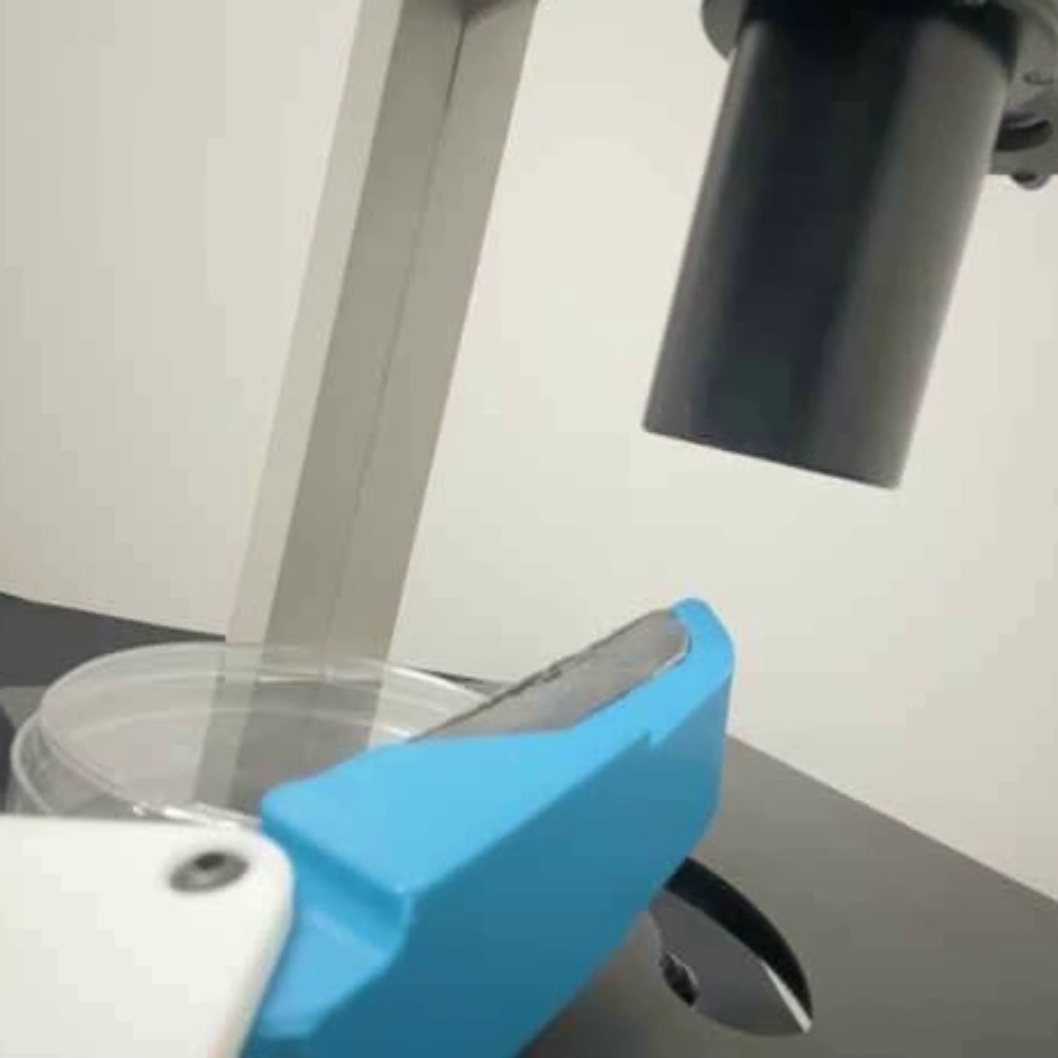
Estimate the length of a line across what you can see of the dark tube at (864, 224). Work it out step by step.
Physical size ≈ 4.0 cm
Edges: (706, 186), (960, 248)
Apparent size = sqrt((960 - 706)^2 + (248 - 186)^2) = 261 px
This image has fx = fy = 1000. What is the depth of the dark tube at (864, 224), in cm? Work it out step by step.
Depth = focal length * physical size / apparent size = 1000 * 4.0 / 261 = 15.3 cm
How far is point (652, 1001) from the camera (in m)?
0.11
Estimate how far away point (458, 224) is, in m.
0.29
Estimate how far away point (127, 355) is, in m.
0.85
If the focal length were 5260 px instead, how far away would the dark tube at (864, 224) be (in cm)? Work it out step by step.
Depth = focal length * physical size / apparent size = 5260 * 4.0 / 261 = 80.6 cm
